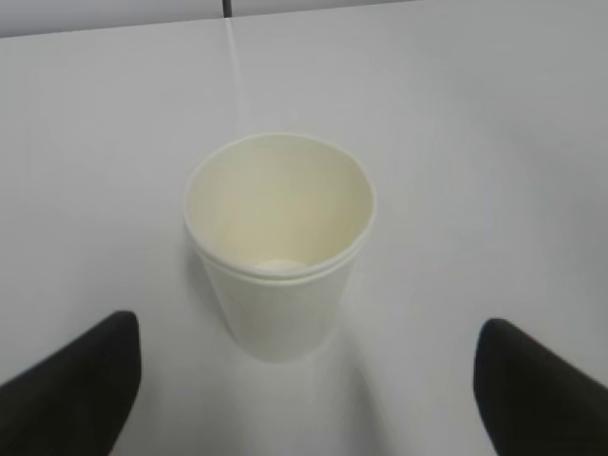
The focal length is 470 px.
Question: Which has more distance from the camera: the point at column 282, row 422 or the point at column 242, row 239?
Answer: The point at column 242, row 239

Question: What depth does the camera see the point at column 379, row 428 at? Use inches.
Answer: 7.4 inches

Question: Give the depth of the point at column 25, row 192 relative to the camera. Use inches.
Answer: 10.8 inches

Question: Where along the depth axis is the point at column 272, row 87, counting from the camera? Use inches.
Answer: 14.2 inches

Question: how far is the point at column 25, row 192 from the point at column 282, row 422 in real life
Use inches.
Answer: 7.9 inches

